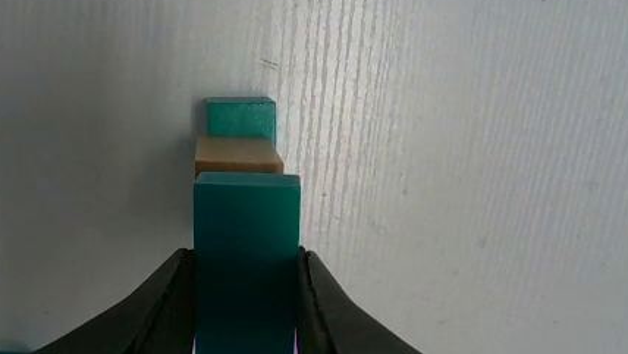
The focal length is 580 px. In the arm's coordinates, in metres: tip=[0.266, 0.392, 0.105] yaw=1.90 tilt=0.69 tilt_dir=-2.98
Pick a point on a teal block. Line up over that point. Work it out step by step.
Teal block: pixel (247, 215)
Spot straight below the gripper: (247, 262)
Gap right in the picture ≈ -0.001 m
Gap up in the picture ≈ 0.015 m
Picture right, in the arm's axes = (cos(yaw), sin(yaw)) = (cos(1.90), sin(1.90)) = (-0.323, 0.946)
Picture up, in the arm's axes = (-sin(yaw), cos(yaw)) = (-0.946, -0.323)
Move = gap right × picture right + gap up × picture up = -0.001 × (-0.323, 0.946) + 0.015 × (-0.946, -0.323) = (-0.014, -0.006) m
New position = tip + move = (0.266, 0.392) + (-0.014, -0.006) = (0.252, 0.386) m
Distance to move = √((-0.014)² + (-0.006)²) = 0.015 m
Lined up before moving (within 0.02 m)? 0.015 < 0.02, so yes
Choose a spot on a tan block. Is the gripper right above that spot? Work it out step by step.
Tan block: pixel (217, 153)
Spot straight below the gripper: (247, 262)
Gap right in the picture ≈ -0.006 m
Gap up in the picture ≈ 0.024 m
Picture right, in the arm's axes = (cos(yaw), sin(yaw)) = (cos(1.90), sin(1.90)) = (-0.323, 0.946)
Picture up, in the arm's axes = (-sin(yaw), cos(yaw)) = (-0.946, -0.323)
Move = gap right × picture right + gap up × picture up = -0.006 × (-0.323, 0.946) + 0.024 × (-0.946, -0.323) = (-0.021, -0.013) m
New position = tip + move = (0.266, 0.392) + (-0.021, -0.013) = (0.245, 0.379) m
Distance to move = √((-0.021)² + (-0.013)²) = 0.025 m
Lined up (within 0.02 m)? 0.025 ≥ 0.02, so no
